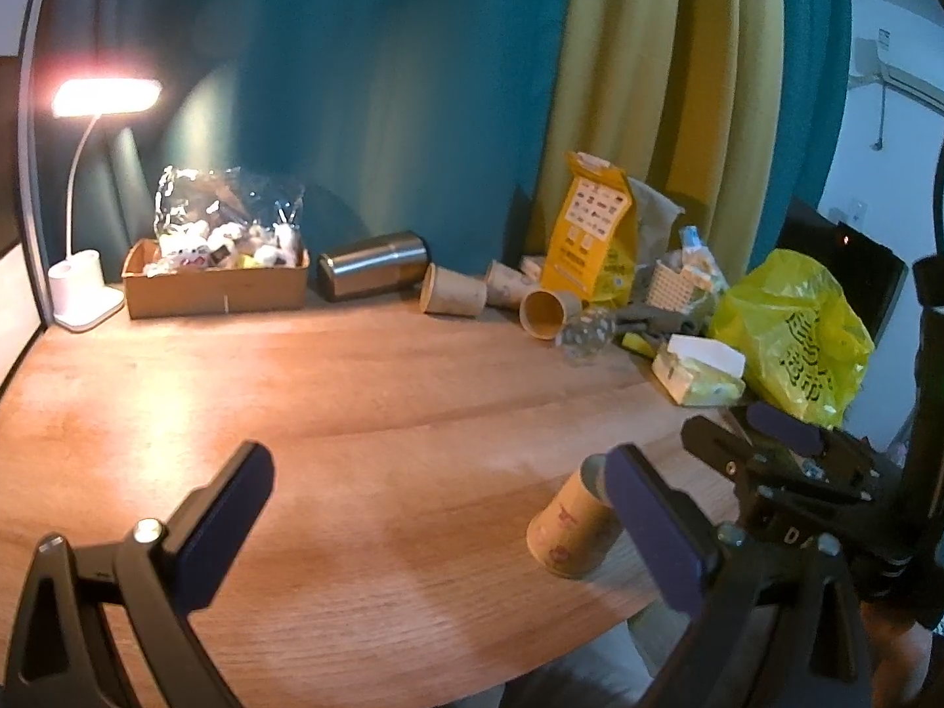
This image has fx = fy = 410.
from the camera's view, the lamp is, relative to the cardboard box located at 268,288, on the left.
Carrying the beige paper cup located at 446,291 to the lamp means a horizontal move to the left in the frame.
